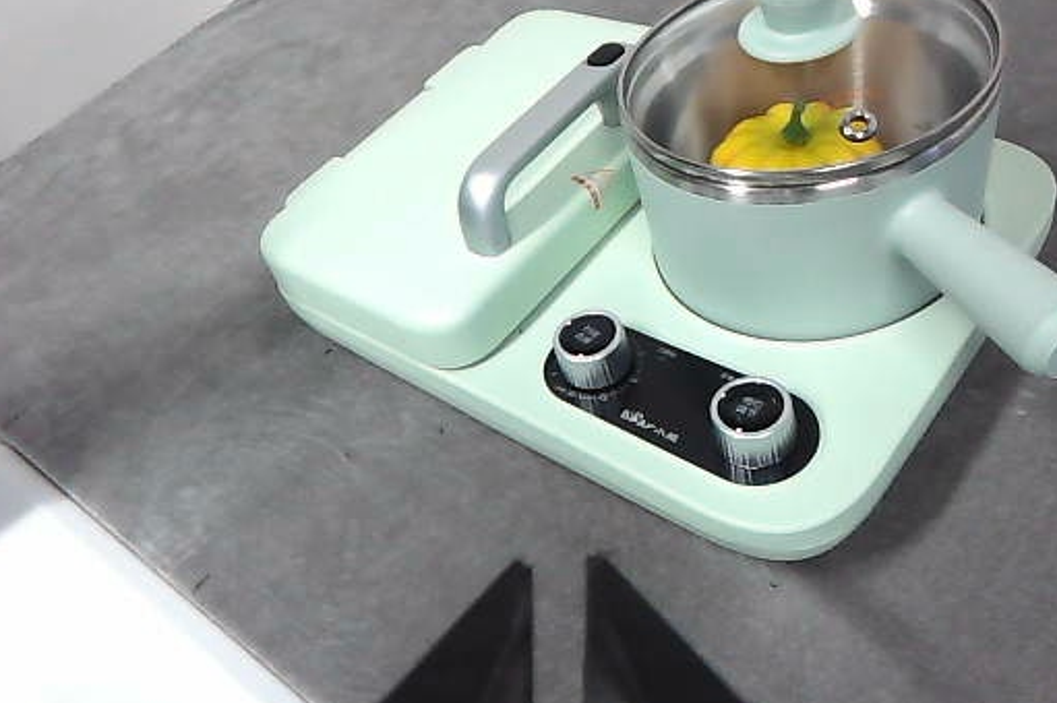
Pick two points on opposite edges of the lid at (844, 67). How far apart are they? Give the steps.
Actual span ≈ 15.2 cm
Edges: (622, 102), (1000, 43)
Span in pixels = √((1000 - 622)² + (102 - 43)²) = 383 px
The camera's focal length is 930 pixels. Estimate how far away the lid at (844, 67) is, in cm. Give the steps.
Distance = focal length × actual span / span in pixels = 930 × 15.2 / 383 = 36.9 cm
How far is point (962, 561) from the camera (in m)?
0.39
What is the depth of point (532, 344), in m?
0.45
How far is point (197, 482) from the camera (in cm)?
52.4
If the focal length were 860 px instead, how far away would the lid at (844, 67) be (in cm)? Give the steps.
Distance = focal length × actual span / span in pixels = 860 × 15.2 / 383 = 34.1 cm
